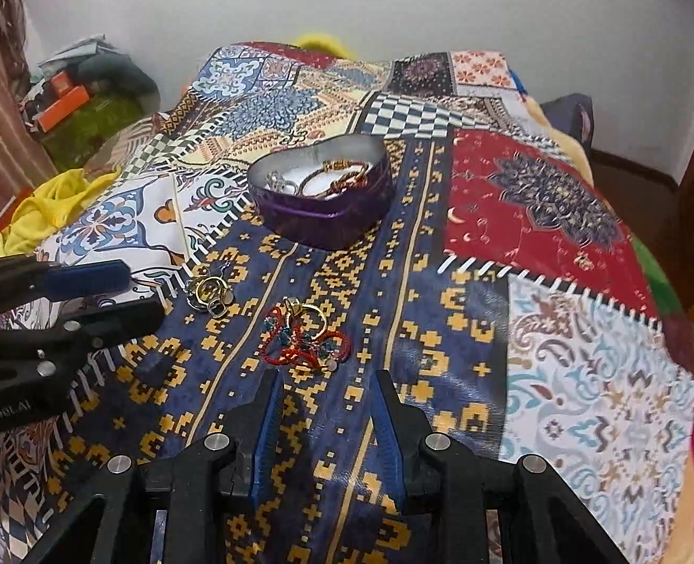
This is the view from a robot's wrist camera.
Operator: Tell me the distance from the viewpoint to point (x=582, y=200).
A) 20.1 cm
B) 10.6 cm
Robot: A) 20.1 cm
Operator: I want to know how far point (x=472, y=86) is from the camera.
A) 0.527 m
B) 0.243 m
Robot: A) 0.527 m
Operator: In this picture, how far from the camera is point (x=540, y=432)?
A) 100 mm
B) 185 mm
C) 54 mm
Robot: A) 100 mm
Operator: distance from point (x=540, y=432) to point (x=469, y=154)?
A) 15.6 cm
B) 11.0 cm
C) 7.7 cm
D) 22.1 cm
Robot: D) 22.1 cm
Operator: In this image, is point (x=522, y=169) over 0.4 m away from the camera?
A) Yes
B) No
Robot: B) No
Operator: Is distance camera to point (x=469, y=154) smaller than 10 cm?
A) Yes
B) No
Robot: B) No
